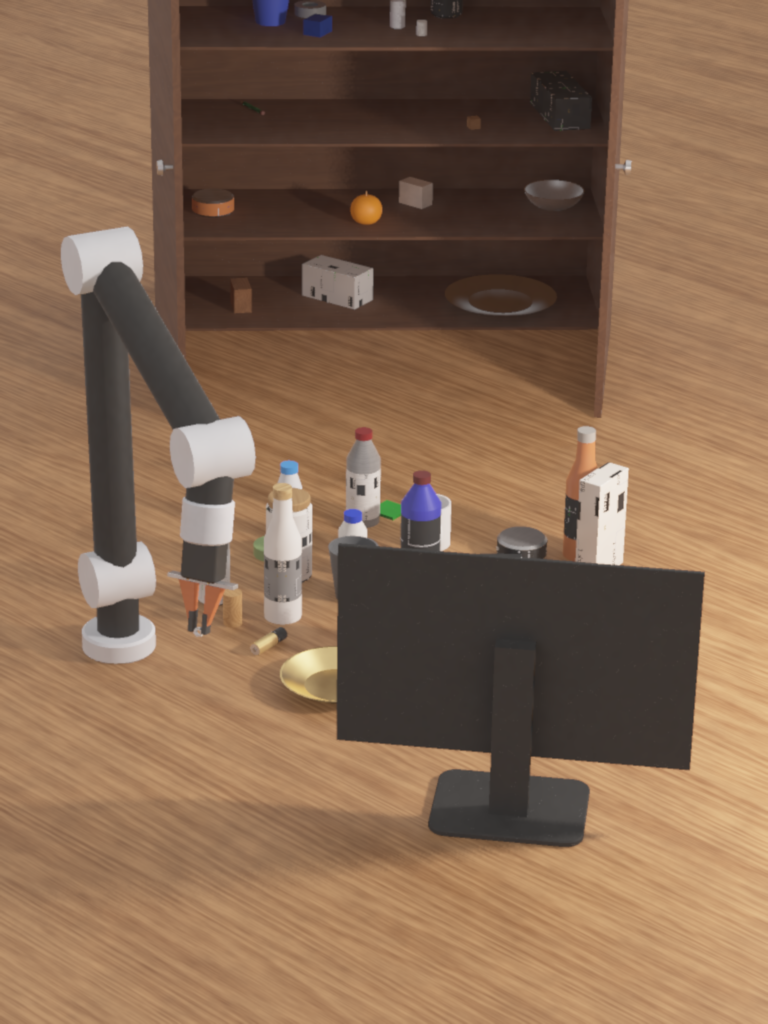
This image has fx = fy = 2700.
Depth of the tile located at 390,510 from the viewer? I need it in feet. Leave out the unit. -> 15.4
For this image, determine the depth of the cylinder located at 232,608. I need it in feet. Leave out the unit. -> 14.2
I'd like the distance from the camera to the surface at 657,147. I need it in feet. Leave out the unit. -> 21.5
What's the depth to the bottle located at 421,515? I need it in feet. Leave out the unit. -> 14.6
Does the surface at 88,595 fall at a range of less than 8 feet from the camera? -> no
